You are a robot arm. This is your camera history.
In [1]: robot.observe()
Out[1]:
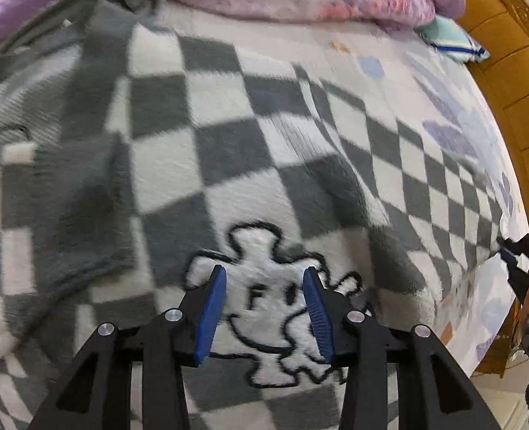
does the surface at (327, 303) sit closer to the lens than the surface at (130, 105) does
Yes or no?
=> yes
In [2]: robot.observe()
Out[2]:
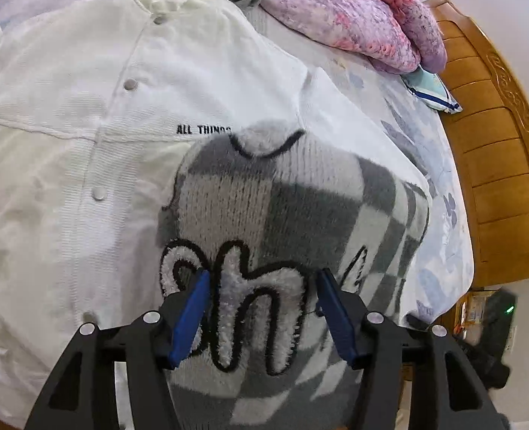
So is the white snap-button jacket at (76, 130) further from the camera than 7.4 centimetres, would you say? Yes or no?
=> yes
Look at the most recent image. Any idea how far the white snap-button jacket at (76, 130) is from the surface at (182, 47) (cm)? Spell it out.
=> nineteen centimetres
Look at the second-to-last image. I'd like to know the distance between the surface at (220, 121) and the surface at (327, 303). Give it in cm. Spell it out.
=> thirteen centimetres
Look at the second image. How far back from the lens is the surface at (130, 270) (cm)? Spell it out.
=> eighteen centimetres
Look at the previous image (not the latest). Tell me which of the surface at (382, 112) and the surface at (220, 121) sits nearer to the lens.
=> the surface at (220, 121)
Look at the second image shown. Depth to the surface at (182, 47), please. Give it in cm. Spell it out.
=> twenty-five centimetres
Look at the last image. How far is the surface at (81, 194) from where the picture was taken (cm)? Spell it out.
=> seventeen centimetres
